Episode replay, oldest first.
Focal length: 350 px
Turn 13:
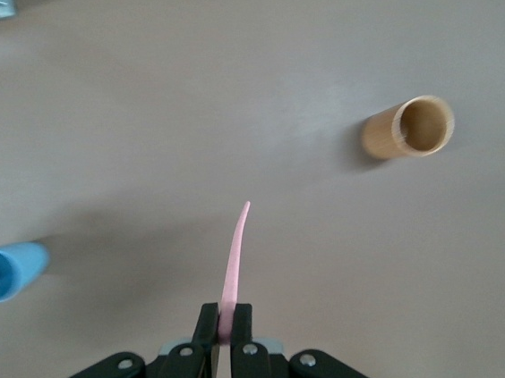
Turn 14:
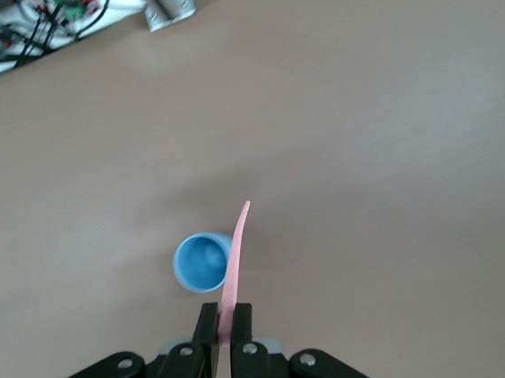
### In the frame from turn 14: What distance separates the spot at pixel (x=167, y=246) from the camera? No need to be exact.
That's 576 millimeters.

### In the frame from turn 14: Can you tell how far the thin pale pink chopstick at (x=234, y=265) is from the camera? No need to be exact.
The camera is 191 millimeters from the thin pale pink chopstick at (x=234, y=265).

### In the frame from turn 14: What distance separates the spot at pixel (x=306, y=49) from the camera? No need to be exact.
Close to 552 millimeters.

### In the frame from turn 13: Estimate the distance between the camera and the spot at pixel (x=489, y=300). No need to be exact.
Depth: 632 millimeters.

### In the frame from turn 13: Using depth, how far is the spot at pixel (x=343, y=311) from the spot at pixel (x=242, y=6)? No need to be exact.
It comes to 554 millimeters.

